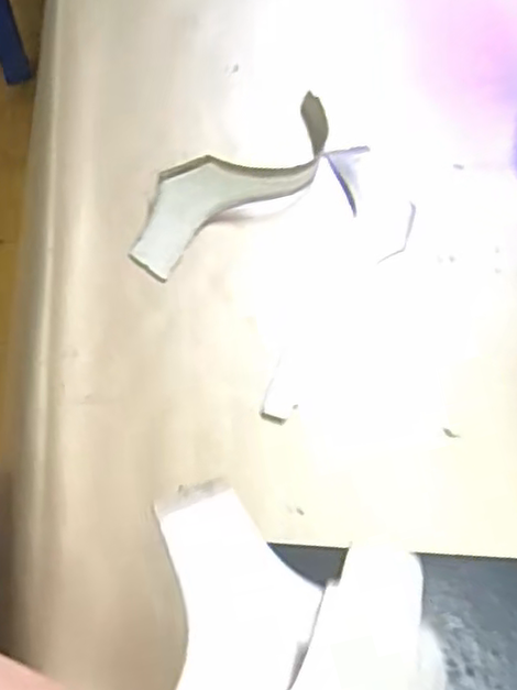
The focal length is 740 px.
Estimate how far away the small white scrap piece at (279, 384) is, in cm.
40.1
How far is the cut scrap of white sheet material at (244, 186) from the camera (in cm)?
44.4
